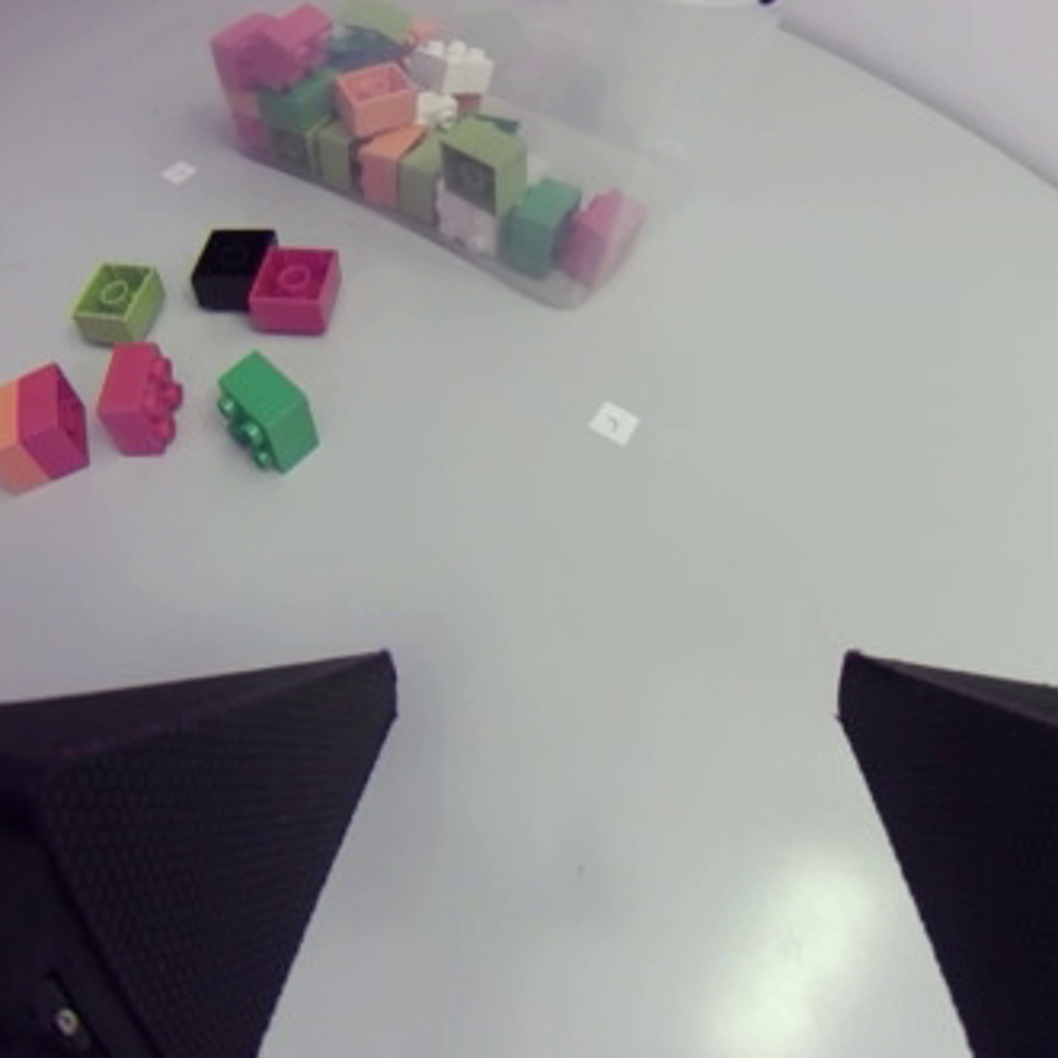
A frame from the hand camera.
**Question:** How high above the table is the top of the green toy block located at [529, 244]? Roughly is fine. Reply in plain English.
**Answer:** Measured up from the table, the highest point of the green toy block located at [529, 244] is at 6 cm.

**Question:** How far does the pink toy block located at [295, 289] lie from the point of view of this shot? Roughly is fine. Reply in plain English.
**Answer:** From the viewpoint of this photo, the pink toy block located at [295, 289] is 27 cm away.

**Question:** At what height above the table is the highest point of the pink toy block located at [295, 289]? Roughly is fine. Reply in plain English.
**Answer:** The top of the pink toy block located at [295, 289] is 2 cm above the table.

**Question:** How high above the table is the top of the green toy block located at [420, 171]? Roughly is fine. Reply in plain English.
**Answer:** Measured up from the table, the highest point of the green toy block located at [420, 171] is at 6 cm.

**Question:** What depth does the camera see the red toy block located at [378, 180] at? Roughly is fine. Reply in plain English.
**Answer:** The camera sees the red toy block located at [378, 180] at a depth of 30 cm.

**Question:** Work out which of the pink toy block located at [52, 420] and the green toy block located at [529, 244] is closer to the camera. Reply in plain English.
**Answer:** Of the pink toy block located at [52, 420] and the green toy block located at [529, 244], the shallower in depth is the pink toy block.

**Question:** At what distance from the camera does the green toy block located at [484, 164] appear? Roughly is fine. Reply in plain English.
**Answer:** The estimated depth of the green toy block located at [484, 164] from the camera is 26 cm.

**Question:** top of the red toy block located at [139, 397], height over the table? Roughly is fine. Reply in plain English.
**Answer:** The top of the red toy block located at [139, 397] is 3 cm above the table.

